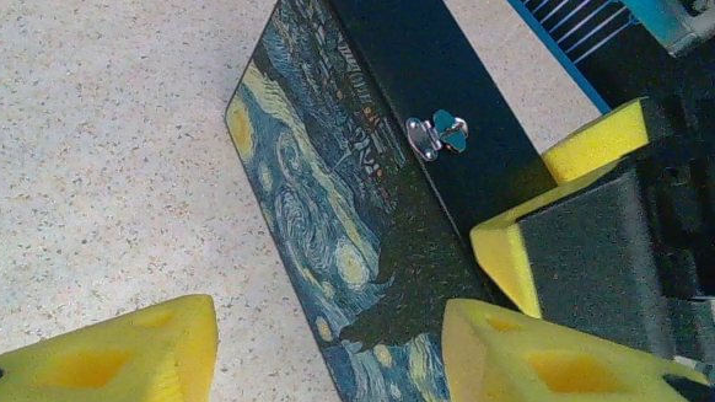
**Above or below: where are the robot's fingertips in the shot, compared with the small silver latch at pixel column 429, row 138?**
below

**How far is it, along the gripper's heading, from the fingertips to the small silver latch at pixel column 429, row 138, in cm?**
14.2

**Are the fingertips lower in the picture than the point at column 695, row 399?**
no

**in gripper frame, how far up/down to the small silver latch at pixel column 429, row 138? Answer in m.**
down 0.029

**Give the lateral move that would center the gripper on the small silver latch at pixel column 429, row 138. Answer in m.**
right 0.048

